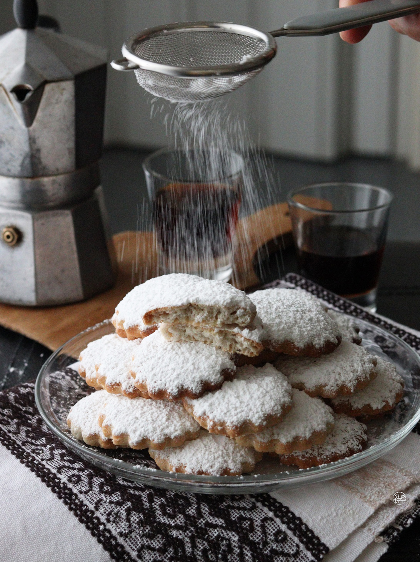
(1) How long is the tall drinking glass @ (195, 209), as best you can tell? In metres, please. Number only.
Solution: 0.085
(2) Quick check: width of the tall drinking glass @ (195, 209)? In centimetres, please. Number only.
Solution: 5.8
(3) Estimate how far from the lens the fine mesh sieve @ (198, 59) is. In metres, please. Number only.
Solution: 0.555
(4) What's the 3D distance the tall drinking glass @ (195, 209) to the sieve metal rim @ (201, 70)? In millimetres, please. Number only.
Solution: 181
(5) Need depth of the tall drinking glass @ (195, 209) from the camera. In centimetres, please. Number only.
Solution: 64.5
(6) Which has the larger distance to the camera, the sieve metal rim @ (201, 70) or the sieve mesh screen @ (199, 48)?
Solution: sieve mesh screen
